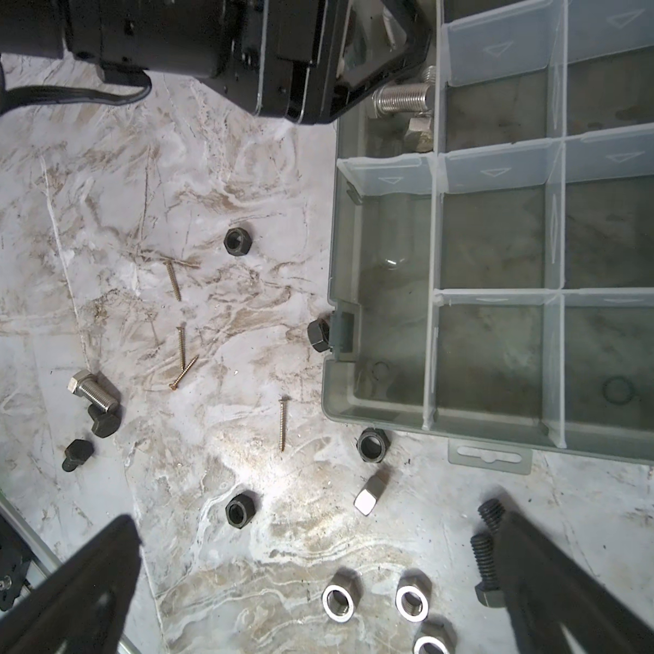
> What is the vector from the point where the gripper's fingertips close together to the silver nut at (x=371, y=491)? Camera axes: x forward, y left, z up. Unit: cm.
(15.2, -3.6, -5.5)
